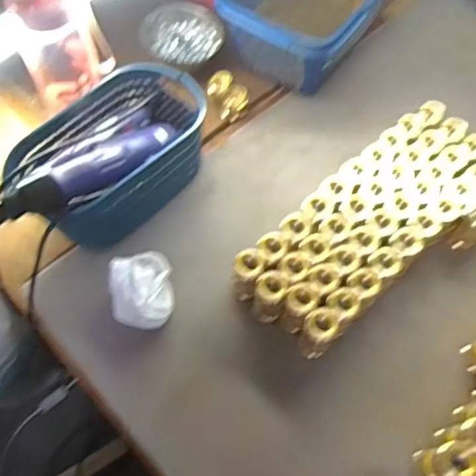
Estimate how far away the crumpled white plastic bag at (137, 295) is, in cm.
54.8
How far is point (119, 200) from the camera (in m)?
0.57
